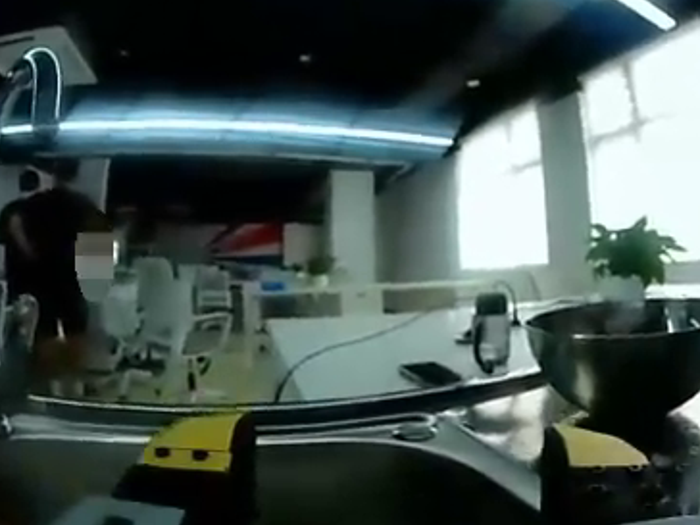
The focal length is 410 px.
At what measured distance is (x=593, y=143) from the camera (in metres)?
3.117

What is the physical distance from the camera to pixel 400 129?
4753mm

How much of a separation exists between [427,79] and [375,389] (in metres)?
3.653

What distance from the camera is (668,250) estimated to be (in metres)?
1.095

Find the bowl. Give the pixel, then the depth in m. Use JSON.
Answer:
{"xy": [633, 354], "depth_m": 0.214}

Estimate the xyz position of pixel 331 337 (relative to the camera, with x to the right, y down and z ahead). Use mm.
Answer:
(-52, 202, 1092)

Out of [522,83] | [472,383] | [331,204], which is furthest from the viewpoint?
[331,204]

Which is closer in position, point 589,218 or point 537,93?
point 589,218

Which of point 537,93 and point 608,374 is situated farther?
point 537,93

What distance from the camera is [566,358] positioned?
25.9cm

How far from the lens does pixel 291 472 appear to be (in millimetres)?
307

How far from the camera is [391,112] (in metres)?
4.274

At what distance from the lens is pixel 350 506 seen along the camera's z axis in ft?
0.986

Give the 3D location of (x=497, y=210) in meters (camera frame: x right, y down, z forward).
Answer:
(1.728, -0.612, 4.567)

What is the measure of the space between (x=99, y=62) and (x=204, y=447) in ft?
12.124

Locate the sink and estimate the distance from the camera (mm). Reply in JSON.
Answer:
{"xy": [352, 504], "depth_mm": 301}

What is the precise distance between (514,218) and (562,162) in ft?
3.019

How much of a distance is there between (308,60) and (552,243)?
291.4cm

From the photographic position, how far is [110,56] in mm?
2610
